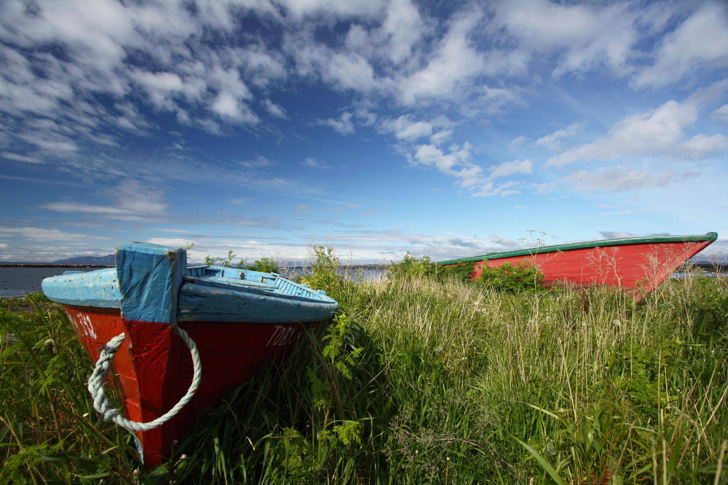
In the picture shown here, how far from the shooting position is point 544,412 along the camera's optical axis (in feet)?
7.68

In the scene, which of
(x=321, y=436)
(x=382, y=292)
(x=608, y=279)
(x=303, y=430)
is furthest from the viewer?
(x=608, y=279)

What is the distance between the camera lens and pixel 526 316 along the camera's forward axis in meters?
5.30

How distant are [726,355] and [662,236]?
6279mm

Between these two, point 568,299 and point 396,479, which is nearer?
point 396,479

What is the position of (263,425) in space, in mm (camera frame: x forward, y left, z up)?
(2473, 867, -1574)

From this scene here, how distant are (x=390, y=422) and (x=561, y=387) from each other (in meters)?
1.60

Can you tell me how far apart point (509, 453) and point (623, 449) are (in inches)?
35.4

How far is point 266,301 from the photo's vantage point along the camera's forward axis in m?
2.21

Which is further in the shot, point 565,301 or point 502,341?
point 565,301

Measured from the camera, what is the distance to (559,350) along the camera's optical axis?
329 centimetres

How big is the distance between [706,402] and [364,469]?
10.0 ft

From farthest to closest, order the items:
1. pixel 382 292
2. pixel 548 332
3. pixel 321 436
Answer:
pixel 382 292
pixel 548 332
pixel 321 436

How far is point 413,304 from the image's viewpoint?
5.76 metres

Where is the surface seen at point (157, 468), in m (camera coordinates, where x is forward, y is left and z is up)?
(1.96, 1.41, -1.54)

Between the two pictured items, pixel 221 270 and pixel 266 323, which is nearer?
pixel 266 323

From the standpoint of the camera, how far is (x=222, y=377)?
2.33 meters

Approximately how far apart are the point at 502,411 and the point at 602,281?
7184 mm

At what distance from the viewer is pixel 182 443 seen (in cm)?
219

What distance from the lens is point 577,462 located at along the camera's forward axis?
1942 mm

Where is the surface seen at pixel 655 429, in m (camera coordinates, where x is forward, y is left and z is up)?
(2.01, -2.04, -1.31)

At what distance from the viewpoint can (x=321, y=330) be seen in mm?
3352

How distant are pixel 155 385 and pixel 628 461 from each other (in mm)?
3106
